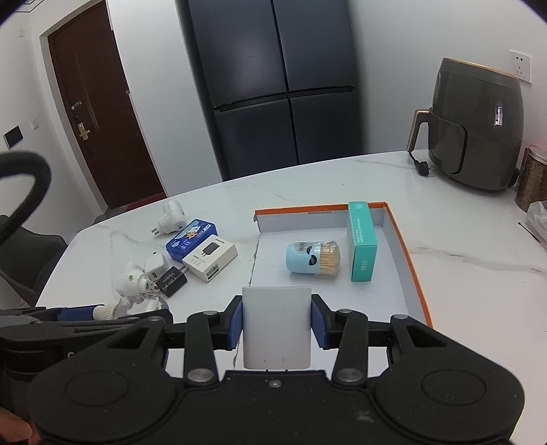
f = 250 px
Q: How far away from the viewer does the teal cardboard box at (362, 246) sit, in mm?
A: ~308 mm.
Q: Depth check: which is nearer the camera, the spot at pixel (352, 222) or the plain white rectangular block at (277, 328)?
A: The plain white rectangular block at (277, 328).
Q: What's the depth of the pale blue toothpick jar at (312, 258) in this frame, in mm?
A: ~346 mm.
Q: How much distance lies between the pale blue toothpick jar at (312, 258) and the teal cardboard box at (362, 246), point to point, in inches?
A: ~2.8 in.
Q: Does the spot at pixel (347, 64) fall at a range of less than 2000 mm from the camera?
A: Yes.
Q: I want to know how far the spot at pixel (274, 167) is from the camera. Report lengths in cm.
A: ~145.7 cm.
